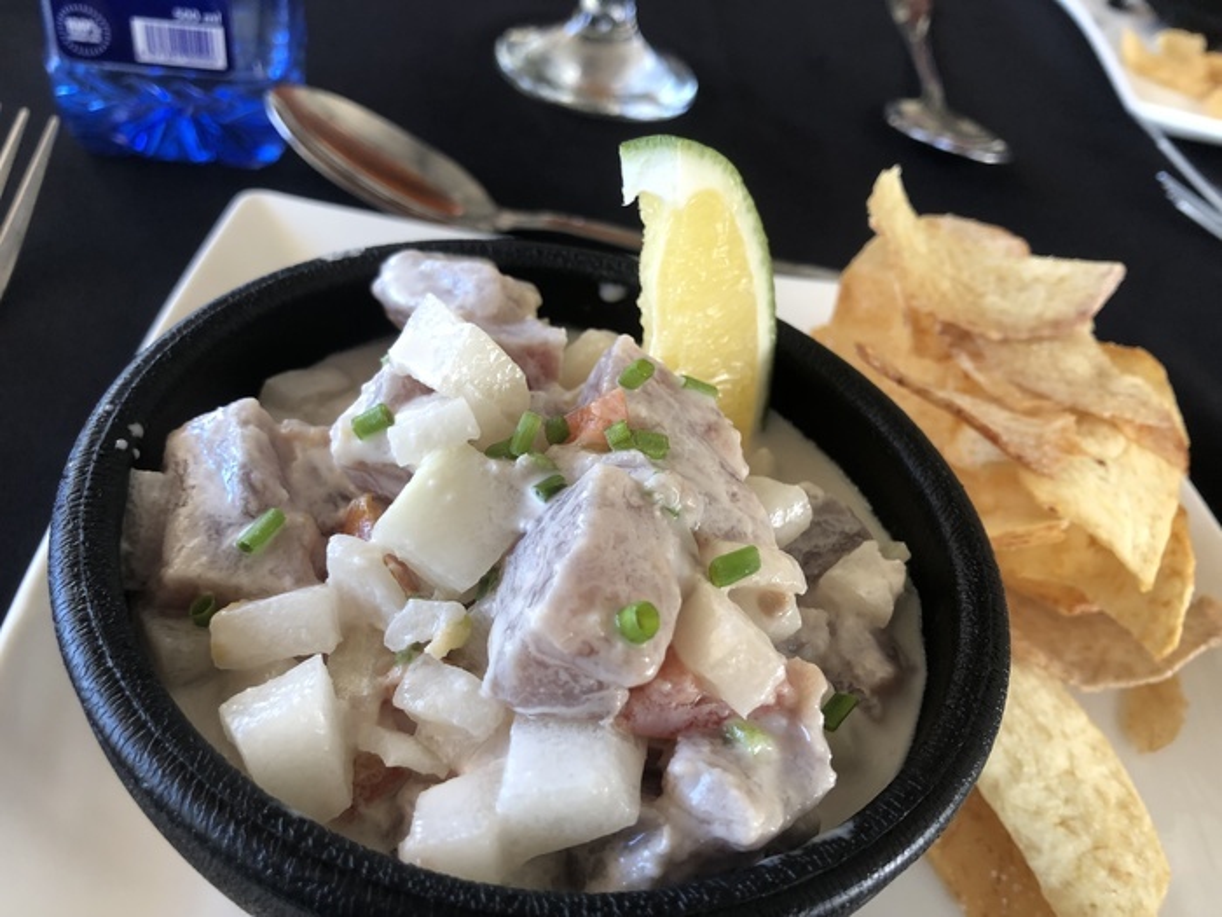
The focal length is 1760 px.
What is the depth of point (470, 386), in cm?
30.0
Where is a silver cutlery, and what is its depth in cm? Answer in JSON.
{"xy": [419, 175], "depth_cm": 45.9}
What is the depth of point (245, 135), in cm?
47.1
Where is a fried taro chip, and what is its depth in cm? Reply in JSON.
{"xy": [985, 275], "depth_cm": 41.1}
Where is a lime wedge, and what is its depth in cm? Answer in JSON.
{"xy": [704, 273], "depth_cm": 33.5}
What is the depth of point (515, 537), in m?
0.29
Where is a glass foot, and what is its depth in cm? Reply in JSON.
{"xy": [596, 68], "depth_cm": 53.5}
